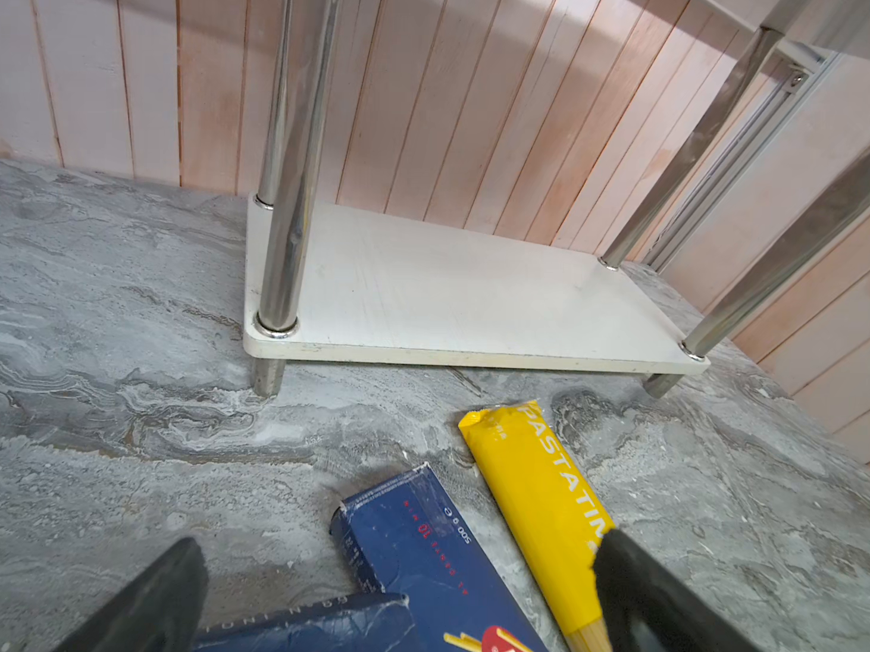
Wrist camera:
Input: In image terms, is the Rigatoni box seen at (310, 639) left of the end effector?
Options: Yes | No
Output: Yes
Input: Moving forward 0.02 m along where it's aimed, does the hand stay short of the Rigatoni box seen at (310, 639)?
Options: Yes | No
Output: Yes
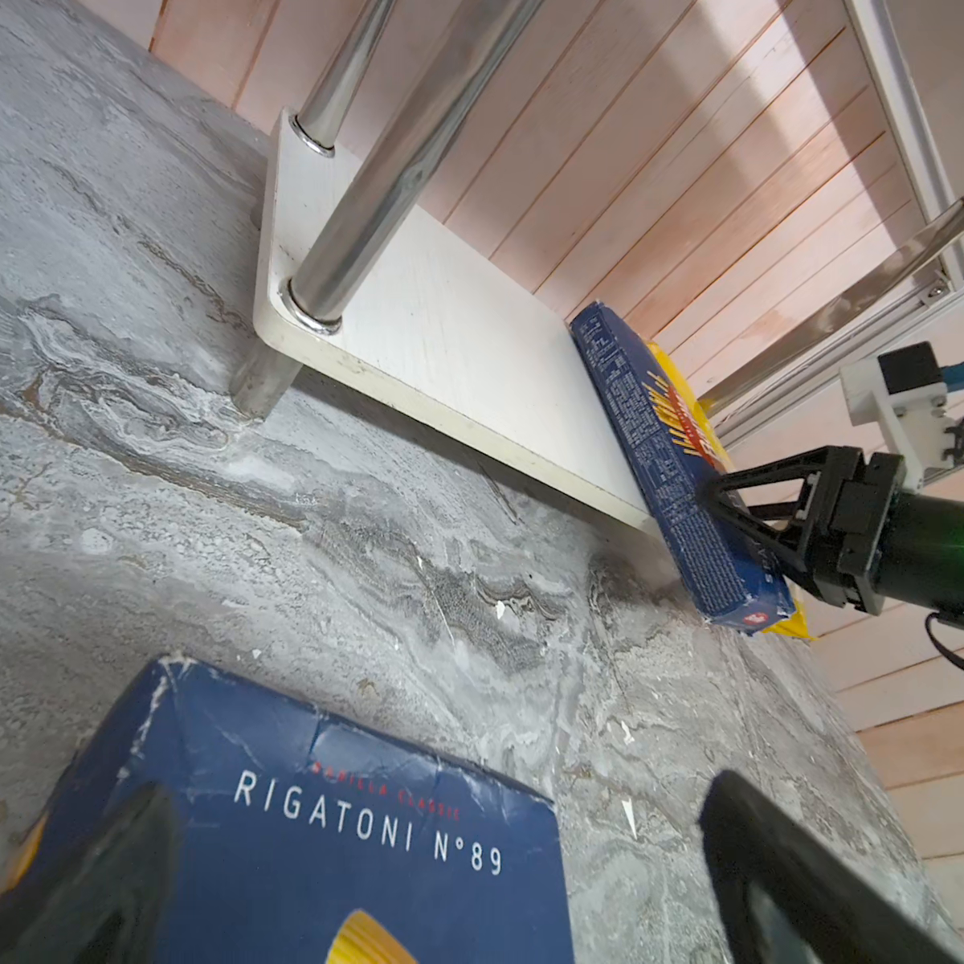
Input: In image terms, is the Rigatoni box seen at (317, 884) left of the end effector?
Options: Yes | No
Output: Yes
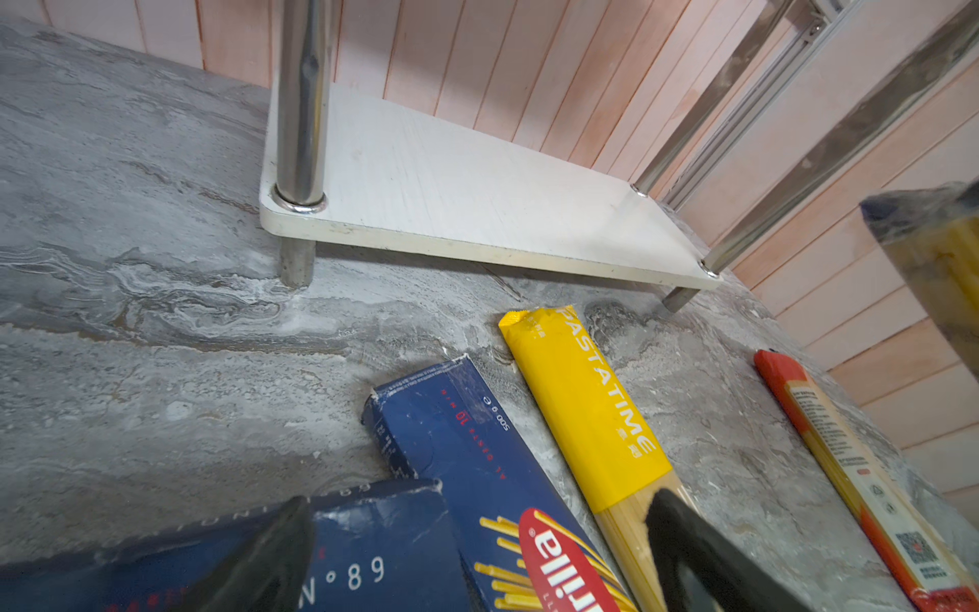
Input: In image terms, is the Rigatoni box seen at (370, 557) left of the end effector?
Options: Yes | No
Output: Yes
